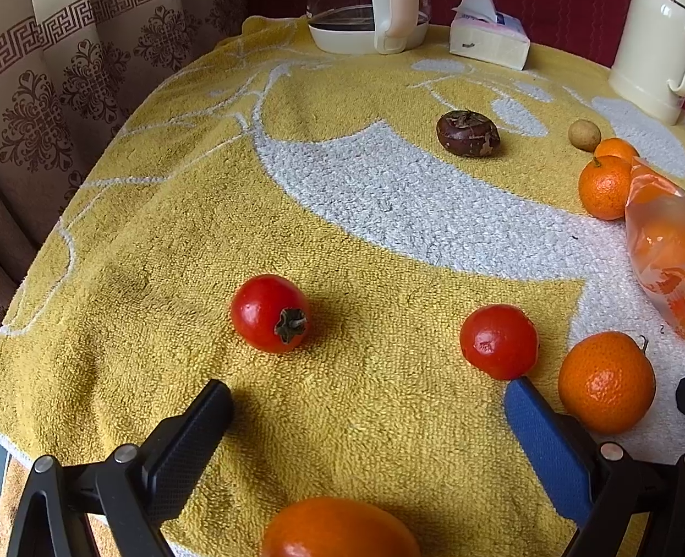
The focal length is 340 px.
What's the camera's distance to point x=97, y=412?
Close to 0.11 m.

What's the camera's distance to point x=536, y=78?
Close to 0.28 m.

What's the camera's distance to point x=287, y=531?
Close to 0.07 m.

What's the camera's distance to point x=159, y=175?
Close to 0.21 m.

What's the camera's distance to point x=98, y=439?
Close to 0.10 m.

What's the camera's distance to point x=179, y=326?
Close to 0.13 m.

